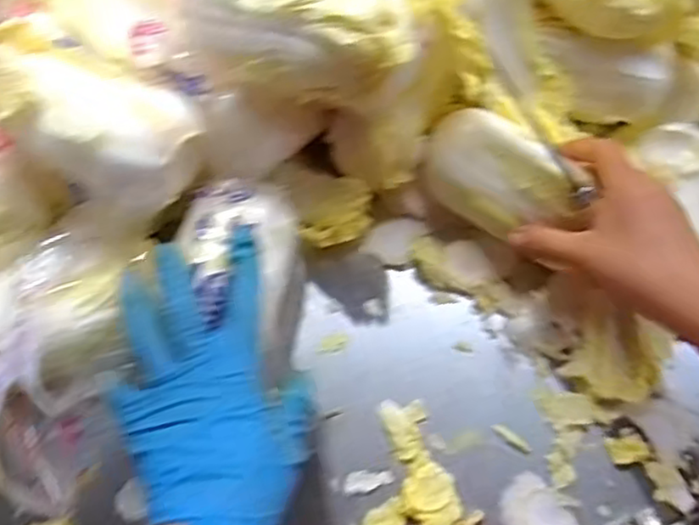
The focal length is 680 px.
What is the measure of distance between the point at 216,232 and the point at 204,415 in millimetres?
107

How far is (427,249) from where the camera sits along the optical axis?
474mm

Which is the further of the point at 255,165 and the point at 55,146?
the point at 255,165

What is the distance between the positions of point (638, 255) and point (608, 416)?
11.5 centimetres

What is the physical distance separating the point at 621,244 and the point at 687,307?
48 millimetres

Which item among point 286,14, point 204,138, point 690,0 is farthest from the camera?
point 690,0

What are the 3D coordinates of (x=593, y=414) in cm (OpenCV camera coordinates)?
(15.4, 9.4, 45.4)

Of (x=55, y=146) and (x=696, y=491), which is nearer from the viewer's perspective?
(x=55, y=146)

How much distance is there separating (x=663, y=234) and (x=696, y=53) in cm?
16.2

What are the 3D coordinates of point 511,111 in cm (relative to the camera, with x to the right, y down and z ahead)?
(10.9, -10.3, 45.4)

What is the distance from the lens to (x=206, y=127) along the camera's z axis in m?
0.393

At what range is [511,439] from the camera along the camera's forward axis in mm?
452

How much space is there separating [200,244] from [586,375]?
260 mm

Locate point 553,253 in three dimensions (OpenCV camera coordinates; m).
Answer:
(0.127, -0.008, 0.432)

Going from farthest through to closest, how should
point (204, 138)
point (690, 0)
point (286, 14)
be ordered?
point (690, 0) > point (204, 138) > point (286, 14)

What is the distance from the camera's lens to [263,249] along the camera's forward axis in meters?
0.405

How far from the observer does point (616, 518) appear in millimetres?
443

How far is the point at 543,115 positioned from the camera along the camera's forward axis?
0.464 meters

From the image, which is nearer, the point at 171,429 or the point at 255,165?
the point at 171,429

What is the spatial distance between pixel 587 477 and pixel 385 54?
11.49 inches

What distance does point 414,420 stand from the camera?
0.452 meters

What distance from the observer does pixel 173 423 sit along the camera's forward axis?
356 mm

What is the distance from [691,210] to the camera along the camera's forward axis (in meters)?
0.480
